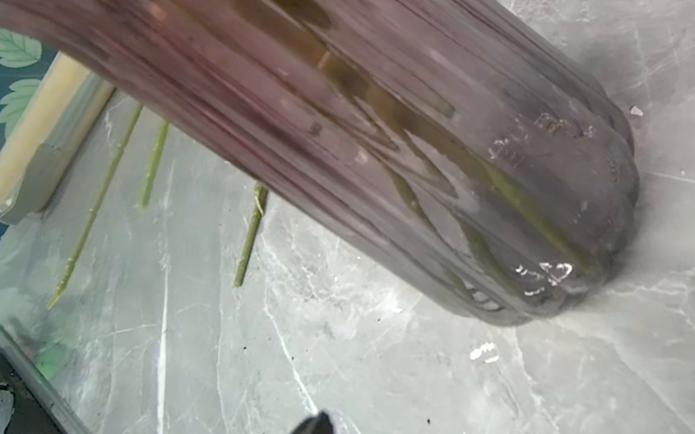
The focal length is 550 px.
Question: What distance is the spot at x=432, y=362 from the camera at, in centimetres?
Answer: 24.7 cm

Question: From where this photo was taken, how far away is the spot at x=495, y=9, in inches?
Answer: 6.1 in

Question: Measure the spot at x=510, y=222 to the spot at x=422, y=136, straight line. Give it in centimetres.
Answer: 3.9 cm

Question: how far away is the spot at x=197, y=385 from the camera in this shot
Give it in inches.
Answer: 14.4 in

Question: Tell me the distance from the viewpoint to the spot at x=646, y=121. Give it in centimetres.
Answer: 20.2 cm

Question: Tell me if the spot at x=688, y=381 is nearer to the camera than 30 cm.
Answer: yes

